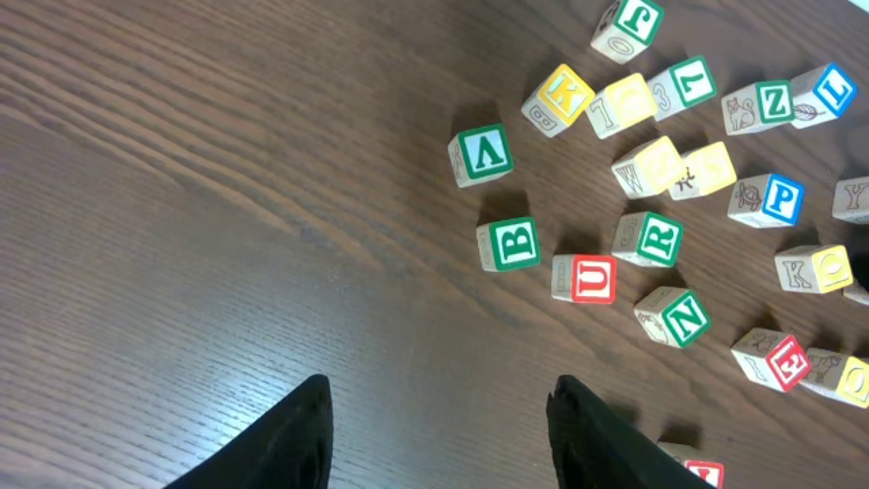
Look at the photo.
### Moving the gripper left: does that take it toward the wooden cube @ 767,352? Answer yes or no.
no

### Horizontally in the frame, is the hand to the right or left of the block @ 767,194?
left

### On screen, is the wooden cube @ 767,352 positioned down or up compared with the block @ 767,194?
down

